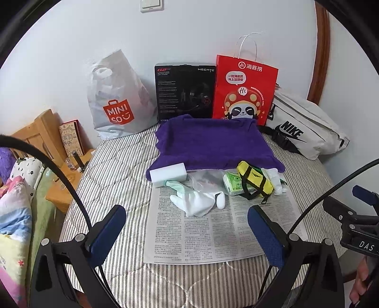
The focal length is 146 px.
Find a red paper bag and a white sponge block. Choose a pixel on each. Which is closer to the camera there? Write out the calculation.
Red paper bag: at (244, 92), depth ≈ 45.1 cm
White sponge block: at (168, 174), depth ≈ 31.6 cm
Compare the depths: 31.6 < 45.1
Closer to the camera: white sponge block
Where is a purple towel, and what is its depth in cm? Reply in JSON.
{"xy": [213, 142], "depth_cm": 47.2}
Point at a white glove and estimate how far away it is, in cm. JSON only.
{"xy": [198, 202], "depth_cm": 28.3}
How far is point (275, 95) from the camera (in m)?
0.442
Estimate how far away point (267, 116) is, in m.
0.509
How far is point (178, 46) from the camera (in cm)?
40.1
